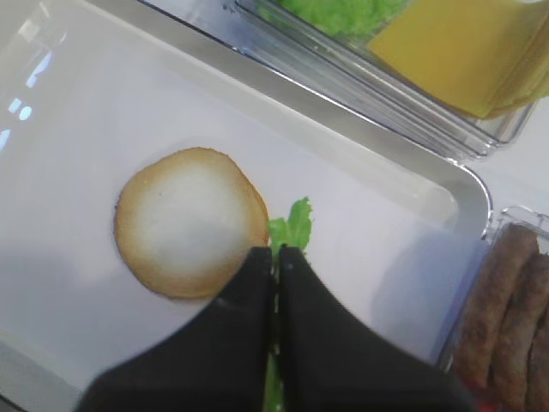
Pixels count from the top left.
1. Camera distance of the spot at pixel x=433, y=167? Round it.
11 inches
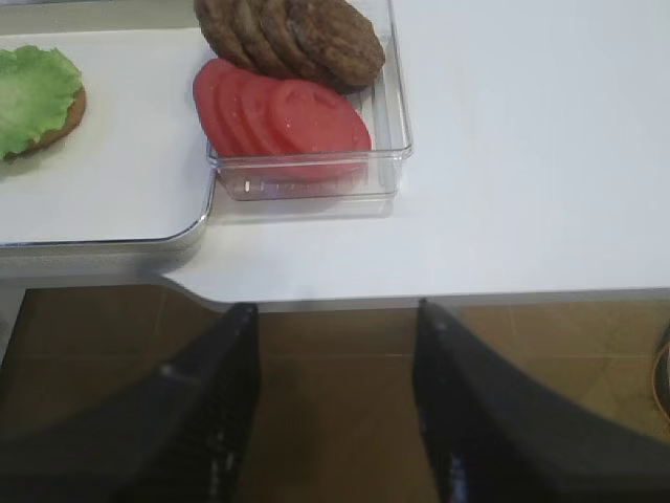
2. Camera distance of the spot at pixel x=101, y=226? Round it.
14 inches
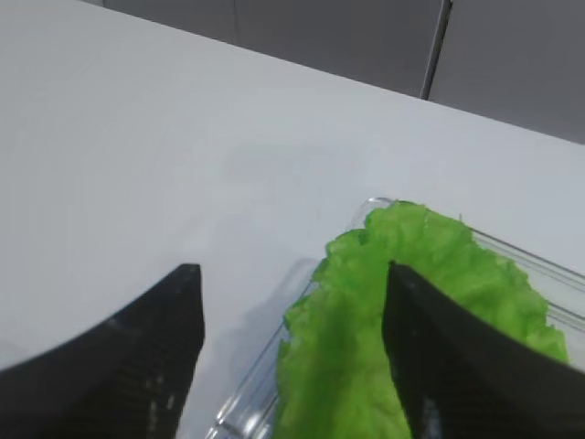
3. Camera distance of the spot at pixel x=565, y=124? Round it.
24 inches
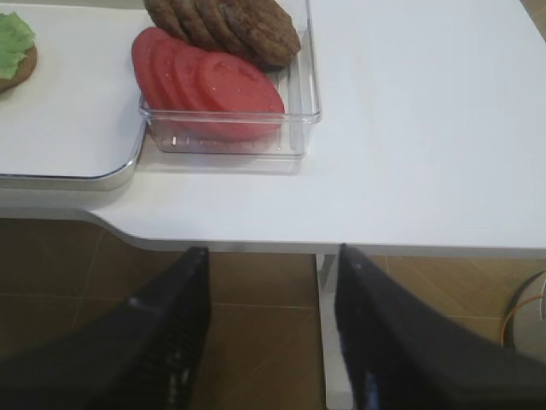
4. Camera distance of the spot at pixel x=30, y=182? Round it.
11 inches
